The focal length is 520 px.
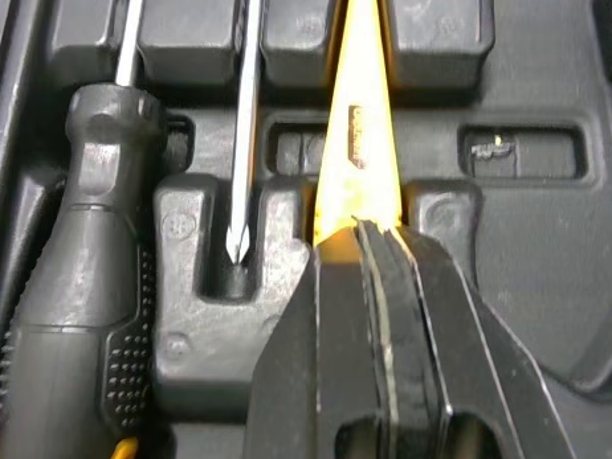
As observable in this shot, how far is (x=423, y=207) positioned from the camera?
0.102 meters

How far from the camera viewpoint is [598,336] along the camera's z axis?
104 millimetres

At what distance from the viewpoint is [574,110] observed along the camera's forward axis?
117mm

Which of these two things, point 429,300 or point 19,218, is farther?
point 19,218

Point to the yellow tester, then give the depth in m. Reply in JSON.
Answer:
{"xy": [357, 107], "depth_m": 0.108}

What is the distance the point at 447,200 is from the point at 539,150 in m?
0.034

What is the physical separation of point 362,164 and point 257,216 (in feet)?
0.078

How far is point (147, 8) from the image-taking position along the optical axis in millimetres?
118

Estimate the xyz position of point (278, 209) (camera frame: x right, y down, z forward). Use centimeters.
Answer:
(-0.5, -0.4, 10.4)

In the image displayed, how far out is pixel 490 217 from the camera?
11.3 cm

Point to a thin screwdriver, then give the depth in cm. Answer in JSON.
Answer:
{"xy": [244, 107], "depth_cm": 11.5}

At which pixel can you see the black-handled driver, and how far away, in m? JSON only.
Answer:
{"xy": [78, 347], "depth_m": 0.092}

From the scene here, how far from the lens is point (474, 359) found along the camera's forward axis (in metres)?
0.059

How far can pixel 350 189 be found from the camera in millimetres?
102

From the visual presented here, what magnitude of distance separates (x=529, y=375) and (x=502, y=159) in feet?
0.232

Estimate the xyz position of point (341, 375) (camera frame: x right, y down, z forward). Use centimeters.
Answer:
(0.4, 1.6, 5.8)

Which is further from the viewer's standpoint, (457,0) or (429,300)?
(457,0)

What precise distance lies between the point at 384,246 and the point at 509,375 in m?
0.026

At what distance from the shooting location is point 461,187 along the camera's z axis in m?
0.102

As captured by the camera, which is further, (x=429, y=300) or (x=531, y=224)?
(x=531, y=224)
